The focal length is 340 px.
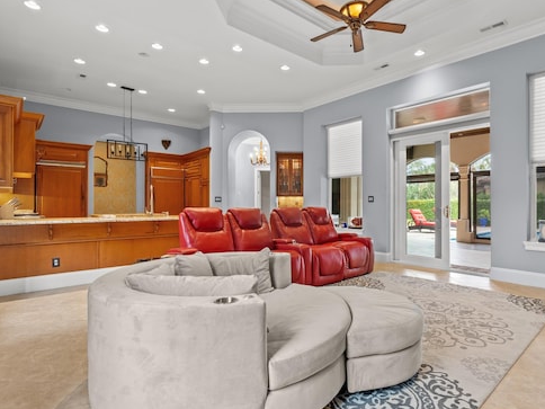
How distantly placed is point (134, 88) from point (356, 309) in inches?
261

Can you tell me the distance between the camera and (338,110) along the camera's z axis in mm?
6911

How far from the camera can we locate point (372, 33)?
16.2 ft

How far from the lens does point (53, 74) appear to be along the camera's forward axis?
6.45 metres

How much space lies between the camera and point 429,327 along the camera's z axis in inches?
110

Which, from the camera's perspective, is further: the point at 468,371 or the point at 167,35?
the point at 167,35

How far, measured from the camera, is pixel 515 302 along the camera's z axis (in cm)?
340

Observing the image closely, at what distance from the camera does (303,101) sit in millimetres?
7587

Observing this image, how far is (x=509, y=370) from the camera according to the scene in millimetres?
2059

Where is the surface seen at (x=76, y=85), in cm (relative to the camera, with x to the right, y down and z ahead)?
(-374, -230, 693)

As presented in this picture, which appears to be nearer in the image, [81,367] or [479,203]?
[81,367]

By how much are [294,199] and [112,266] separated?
402 centimetres

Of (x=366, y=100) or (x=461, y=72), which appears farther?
(x=366, y=100)

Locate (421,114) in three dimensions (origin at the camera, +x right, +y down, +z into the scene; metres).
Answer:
(2.57, -1.55, 5.59)

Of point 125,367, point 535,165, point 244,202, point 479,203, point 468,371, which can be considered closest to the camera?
point 125,367

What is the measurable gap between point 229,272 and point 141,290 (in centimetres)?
81

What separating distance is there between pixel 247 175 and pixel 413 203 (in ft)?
18.5

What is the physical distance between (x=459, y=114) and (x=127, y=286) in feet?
17.3

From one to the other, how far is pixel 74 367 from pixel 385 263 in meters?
4.81

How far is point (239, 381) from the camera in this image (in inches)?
55.5

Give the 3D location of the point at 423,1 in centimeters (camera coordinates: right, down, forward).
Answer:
(192, -257, 411)

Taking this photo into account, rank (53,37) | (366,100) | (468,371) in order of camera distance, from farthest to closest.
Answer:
(366,100) > (53,37) > (468,371)

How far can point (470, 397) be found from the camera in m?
1.78
